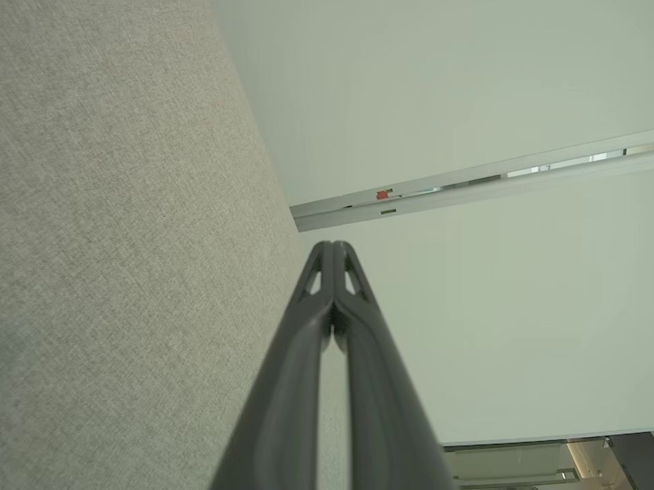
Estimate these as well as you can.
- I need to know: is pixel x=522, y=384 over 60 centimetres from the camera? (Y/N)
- Y
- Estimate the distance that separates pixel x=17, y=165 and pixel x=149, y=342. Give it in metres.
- Approx. 0.108 metres
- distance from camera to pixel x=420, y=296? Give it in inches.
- Approx. 35.2 inches
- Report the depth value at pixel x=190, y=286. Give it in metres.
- Approx. 0.224 metres
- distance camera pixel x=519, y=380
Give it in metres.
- Approx. 1.007 metres
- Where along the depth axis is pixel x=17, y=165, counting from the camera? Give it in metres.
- Approx. 0.134 metres
